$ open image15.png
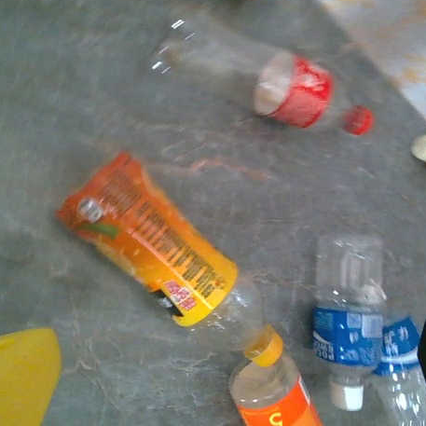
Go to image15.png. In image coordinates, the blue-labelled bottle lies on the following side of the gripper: right.
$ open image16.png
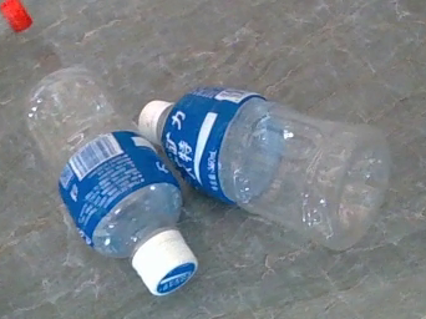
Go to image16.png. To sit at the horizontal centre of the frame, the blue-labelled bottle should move right.
